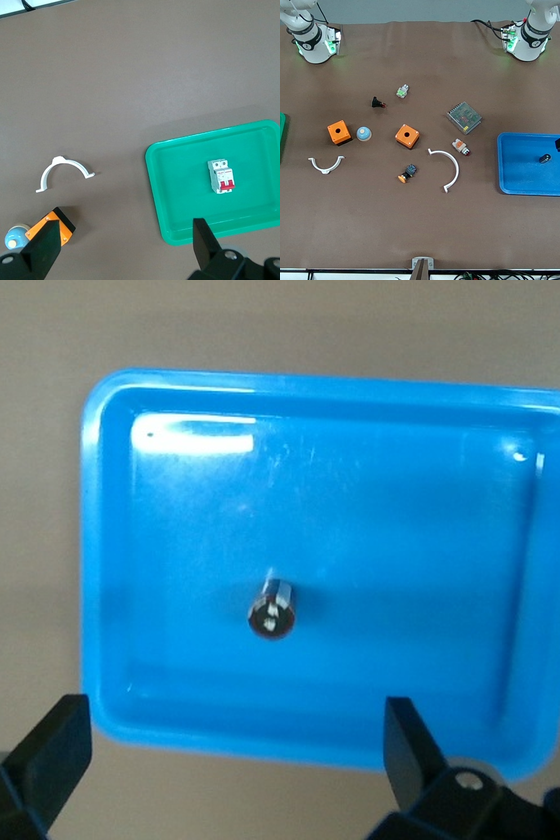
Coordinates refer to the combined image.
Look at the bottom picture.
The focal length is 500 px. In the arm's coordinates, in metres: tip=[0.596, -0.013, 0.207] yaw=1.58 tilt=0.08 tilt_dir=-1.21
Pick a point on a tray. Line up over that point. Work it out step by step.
Tray: at (111, 545)
Going straight down, the gripper lands at: (270, 605)
Offset right in the image ~ -0.114 m
Offset up in the image ~ 0.036 m
Image right, in the arm's axes = (cos(yaw), sin(yaw)) = (cos(1.58), sin(1.58)) = (-0.009, 1.000)
Image up, in the arm's axes = (-sin(yaw), cos(yaw)) = (-1.000, -0.009)
Move = offset right * image right + offset up * image up = -0.114 * (-0.009, 1.000) + 0.036 * (-1.000, -0.009) = (-0.035, -0.114) m
Goal = tip + move = (0.596, -0.013) + (-0.035, -0.114) = (0.561, -0.127) m
Length of the move = sqrt((-0.035)**2 + (-0.114)**2) = 0.119 m
Lined up before the move (within 0.02 m)? 0.119 >= 0.02, so no
